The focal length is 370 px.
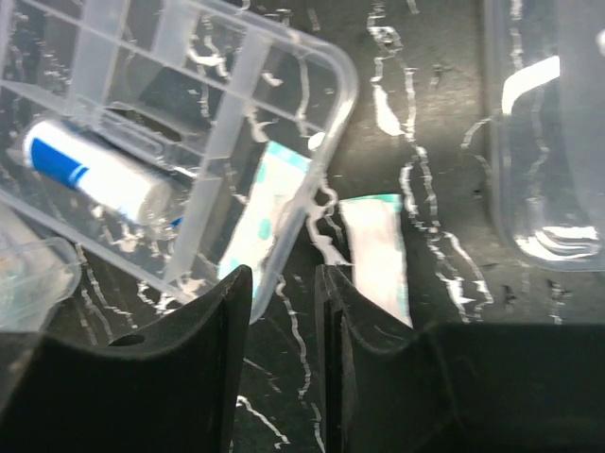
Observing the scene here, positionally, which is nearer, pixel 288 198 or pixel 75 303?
pixel 288 198

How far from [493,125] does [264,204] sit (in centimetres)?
12.2

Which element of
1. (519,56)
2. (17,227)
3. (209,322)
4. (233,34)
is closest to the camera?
(209,322)

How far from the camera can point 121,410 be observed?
47 millimetres

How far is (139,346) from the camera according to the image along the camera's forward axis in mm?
66

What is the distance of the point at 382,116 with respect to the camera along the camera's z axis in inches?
7.43

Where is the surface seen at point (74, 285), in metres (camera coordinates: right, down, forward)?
(-0.160, 0.039, 0.258)

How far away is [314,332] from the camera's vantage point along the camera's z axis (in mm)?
223

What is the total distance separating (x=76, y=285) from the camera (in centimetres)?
25.9

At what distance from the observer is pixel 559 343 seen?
33 mm

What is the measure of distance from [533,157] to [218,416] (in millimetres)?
174

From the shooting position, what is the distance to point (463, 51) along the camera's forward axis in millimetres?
174

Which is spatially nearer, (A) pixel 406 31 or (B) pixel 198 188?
(A) pixel 406 31

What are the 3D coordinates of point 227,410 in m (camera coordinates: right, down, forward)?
(-0.021, 0.049, 0.101)

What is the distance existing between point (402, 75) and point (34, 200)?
0.841 ft

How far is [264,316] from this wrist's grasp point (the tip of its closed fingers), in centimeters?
9.0

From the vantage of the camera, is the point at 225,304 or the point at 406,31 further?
the point at 406,31

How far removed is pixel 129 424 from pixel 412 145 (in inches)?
6.84

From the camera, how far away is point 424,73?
180 mm

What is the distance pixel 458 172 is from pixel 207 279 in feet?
0.521

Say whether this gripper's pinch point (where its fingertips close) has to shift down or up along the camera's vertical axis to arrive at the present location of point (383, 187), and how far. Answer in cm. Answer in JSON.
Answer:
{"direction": "up", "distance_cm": 3.9}

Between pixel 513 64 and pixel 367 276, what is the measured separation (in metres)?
0.124

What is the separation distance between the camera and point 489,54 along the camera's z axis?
0.171m

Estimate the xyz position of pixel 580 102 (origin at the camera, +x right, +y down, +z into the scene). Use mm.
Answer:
(125, -57, 165)

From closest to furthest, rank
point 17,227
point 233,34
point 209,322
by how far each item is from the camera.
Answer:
1. point 209,322
2. point 233,34
3. point 17,227

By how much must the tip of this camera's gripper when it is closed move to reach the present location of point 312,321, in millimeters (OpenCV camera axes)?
(14, 38, 73)

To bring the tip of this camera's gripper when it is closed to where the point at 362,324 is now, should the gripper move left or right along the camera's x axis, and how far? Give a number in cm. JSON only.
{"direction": "right", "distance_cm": 2.2}
